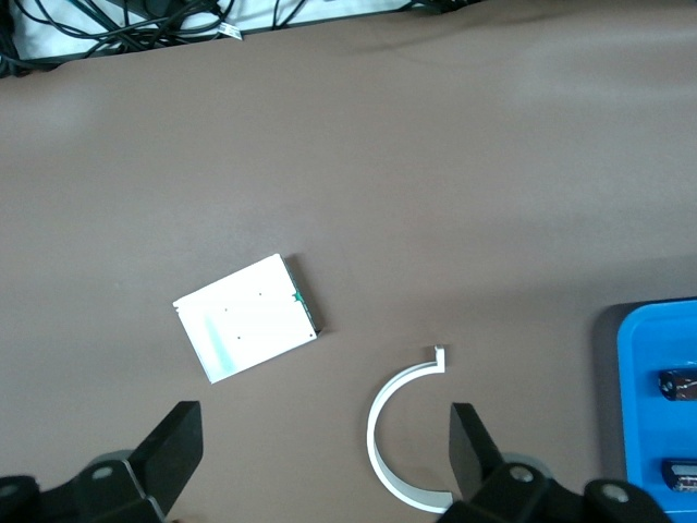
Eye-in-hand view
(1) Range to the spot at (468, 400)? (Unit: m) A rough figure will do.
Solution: approximately 0.48 m
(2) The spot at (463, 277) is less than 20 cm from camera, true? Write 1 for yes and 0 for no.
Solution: 0
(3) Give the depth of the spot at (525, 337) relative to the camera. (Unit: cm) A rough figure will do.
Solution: approximately 47 cm
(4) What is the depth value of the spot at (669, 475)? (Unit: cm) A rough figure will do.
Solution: approximately 44 cm
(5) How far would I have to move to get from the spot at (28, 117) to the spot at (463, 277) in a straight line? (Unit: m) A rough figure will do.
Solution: approximately 0.55 m
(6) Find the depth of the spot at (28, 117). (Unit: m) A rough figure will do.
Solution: approximately 0.50 m
